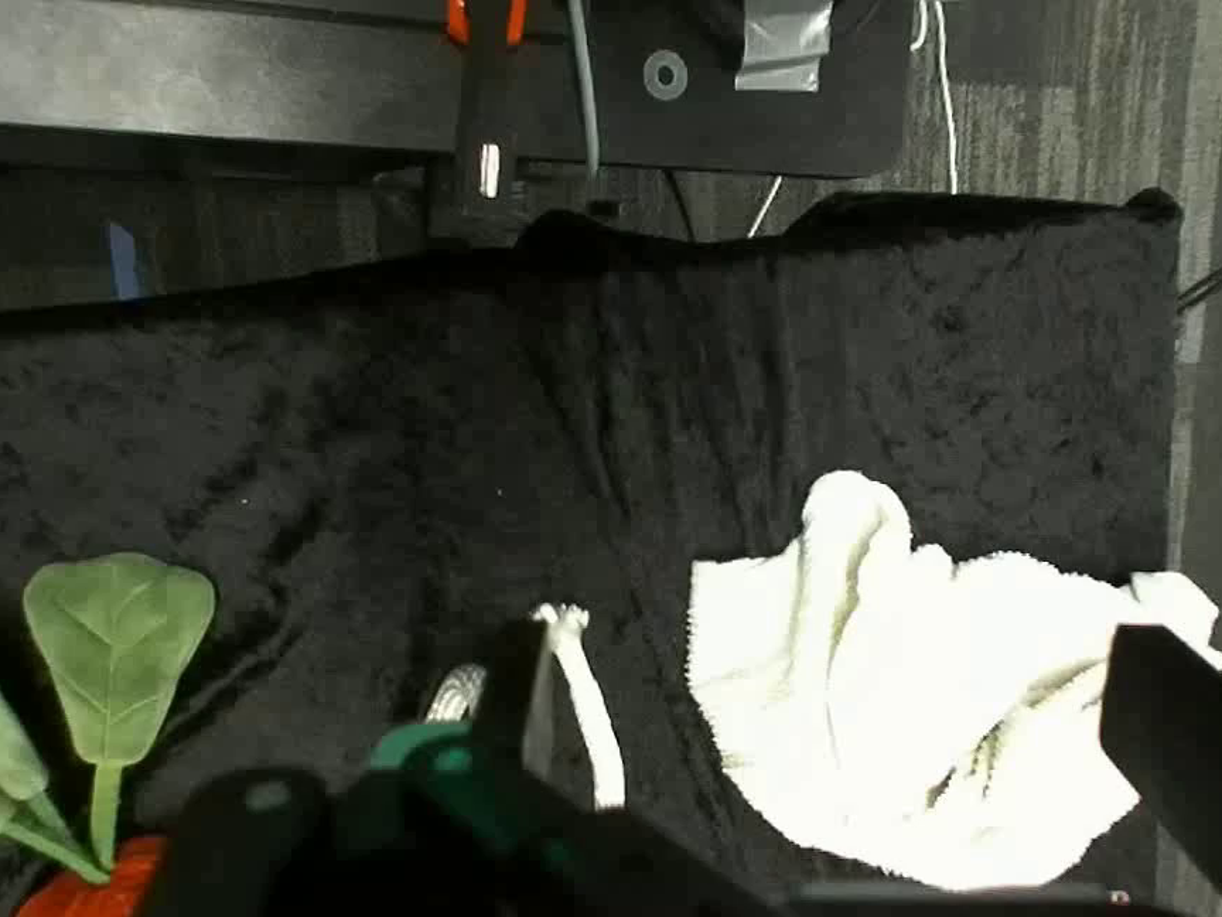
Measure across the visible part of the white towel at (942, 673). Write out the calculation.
Real size: about 16.0 cm
Endpoints: (881, 868), (979, 556)
Size in pixels = sqrt((979 - 881)^2 + (868 - 556)^2) = 327 px
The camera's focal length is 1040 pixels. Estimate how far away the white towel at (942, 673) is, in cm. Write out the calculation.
Distance = focal length * real size / size in pixels = 1040 * 16.0 / 327 = 50.9 cm
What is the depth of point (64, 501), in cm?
39.6
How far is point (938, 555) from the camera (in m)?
0.50
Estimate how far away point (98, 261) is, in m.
1.15
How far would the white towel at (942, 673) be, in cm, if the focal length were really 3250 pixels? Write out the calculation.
Distance = focal length * real size / size in pixels = 3250 * 16.0 / 327 = 159.0 cm
